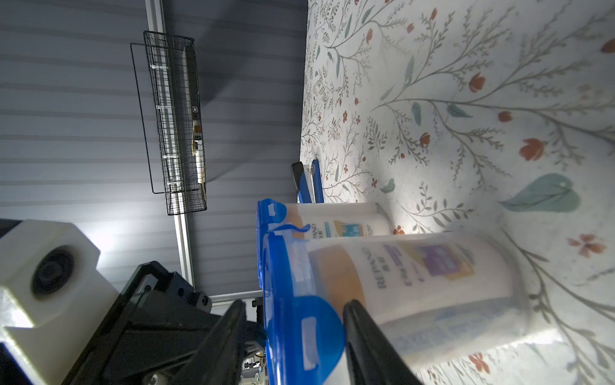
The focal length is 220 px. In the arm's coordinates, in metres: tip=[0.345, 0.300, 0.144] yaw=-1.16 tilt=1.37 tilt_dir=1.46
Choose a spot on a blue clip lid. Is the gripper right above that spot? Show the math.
Blue clip lid: pixel (302, 320)
Where the gripper would land: (402, 300)
Error right in the image ≈ 0.007 m (measured parallel to the ground, though from here the point appears left of the landing spot)
Error up in the image ≈ 0.000 m
Image right, in the arm's axes = (cos(yaw), sin(yaw)) = (cos(-1.16), sin(-1.16)) = (0.399, -0.917)
Image up, in the arm's axes = (-sin(yaw), cos(yaw)) = (0.917, 0.399)
Move = error right × image right + error up × image up = 0.007 × (0.399, -0.917) + 0.000 × (0.917, 0.399) = (0.003, -0.006) m
Target = tip + move = (0.345, 0.300) + (0.003, -0.006) = (0.348, 0.294) m
Distance to move = √(0.003² + (-0.006)²) = 0.007 m
Lined up (within 0.02 m)? 0.007 < 0.02, so yes
